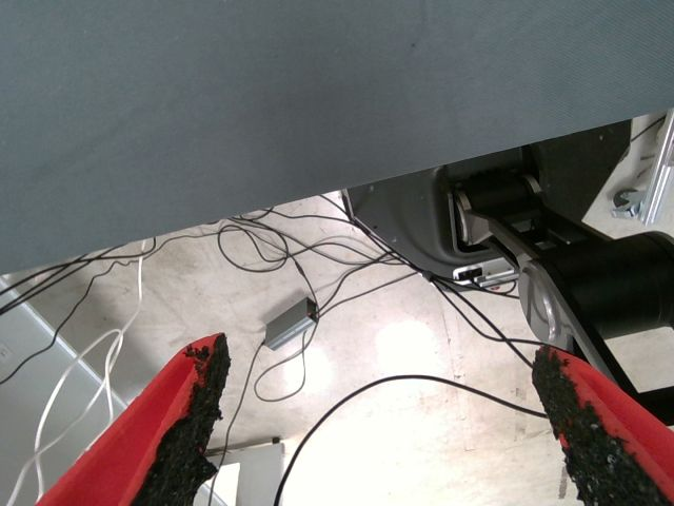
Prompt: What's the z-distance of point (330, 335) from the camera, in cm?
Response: 172.1 centimeters

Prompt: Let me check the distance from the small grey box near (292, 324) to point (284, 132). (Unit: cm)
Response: 136.2 centimeters

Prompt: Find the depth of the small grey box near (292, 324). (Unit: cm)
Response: 153.2 centimeters

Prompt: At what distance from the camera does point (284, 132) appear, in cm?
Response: 21.6 centimeters

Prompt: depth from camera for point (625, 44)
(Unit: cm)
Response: 20.7 centimeters

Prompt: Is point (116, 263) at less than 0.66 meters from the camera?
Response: no

